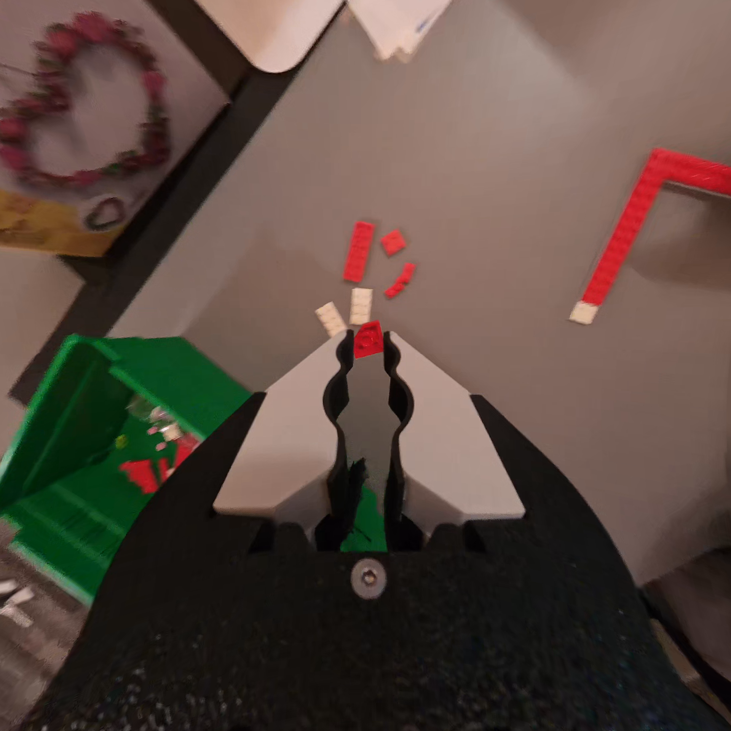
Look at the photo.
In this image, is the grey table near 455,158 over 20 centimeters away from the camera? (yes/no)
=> yes
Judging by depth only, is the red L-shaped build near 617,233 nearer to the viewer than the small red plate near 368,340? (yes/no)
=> no
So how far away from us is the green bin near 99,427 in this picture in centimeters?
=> approximately 30.7 centimeters
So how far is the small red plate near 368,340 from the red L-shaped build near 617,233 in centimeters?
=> approximately 22.8 centimeters
